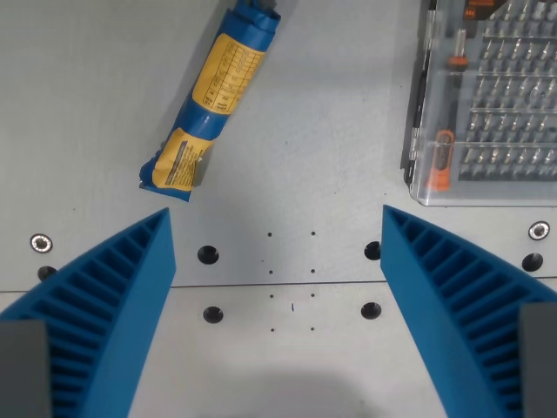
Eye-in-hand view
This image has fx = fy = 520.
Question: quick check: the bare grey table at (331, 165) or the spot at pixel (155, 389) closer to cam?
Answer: The bare grey table at (331, 165)

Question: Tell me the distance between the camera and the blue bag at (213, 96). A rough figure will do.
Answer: Approx. 352 millimetres

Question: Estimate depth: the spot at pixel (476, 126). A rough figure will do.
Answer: Approx. 386 millimetres

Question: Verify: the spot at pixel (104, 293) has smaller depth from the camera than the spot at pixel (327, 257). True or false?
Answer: True

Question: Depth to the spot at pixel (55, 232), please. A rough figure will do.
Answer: Approx. 433 millimetres

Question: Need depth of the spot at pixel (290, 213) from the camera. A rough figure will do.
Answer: Approx. 433 millimetres

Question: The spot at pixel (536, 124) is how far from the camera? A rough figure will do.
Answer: Approx. 386 millimetres

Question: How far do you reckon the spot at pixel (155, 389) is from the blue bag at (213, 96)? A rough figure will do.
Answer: Approx. 305 millimetres

